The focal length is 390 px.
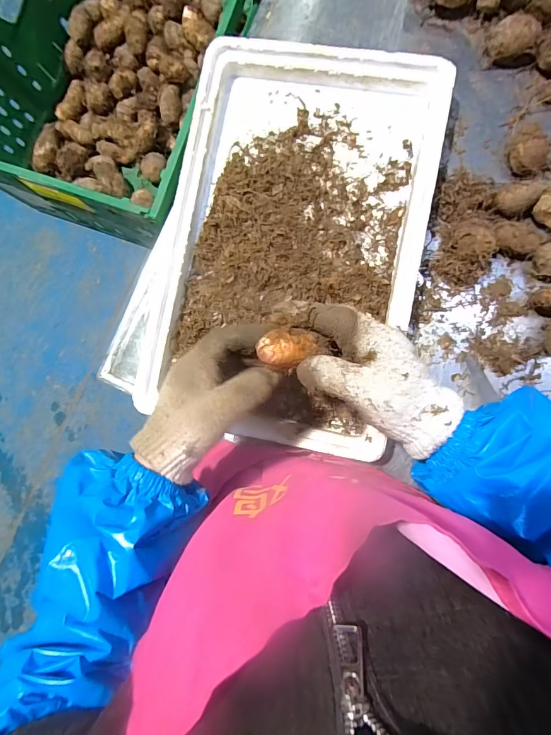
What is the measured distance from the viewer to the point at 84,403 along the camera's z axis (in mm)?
1290

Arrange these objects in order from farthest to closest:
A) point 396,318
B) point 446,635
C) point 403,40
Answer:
1. point 403,40
2. point 396,318
3. point 446,635

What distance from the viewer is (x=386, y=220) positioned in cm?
46.5

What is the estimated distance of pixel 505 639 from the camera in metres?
0.174

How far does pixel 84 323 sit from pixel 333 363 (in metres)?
1.218

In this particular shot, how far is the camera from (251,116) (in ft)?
1.606

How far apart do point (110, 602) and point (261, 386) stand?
0.612 ft

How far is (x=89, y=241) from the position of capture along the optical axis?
4.365ft

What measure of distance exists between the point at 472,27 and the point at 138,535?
66.7 centimetres

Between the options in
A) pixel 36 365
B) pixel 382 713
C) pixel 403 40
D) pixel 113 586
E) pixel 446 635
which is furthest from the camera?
pixel 36 365

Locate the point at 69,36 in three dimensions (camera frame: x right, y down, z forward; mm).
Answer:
(-355, -569, 662)

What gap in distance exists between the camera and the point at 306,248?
470 millimetres

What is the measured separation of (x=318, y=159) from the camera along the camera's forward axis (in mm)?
477

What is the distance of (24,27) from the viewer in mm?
615

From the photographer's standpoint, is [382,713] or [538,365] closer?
[382,713]

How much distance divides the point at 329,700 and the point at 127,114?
849 mm

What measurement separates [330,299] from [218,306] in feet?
0.454

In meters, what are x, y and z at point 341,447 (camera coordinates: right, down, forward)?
(0.074, 0.090, 0.432)

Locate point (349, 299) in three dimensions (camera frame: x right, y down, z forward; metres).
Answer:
(0.088, -0.081, 0.458)

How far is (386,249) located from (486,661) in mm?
402

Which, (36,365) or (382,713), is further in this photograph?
(36,365)

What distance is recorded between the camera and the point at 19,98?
652mm

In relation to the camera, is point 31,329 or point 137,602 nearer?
point 137,602
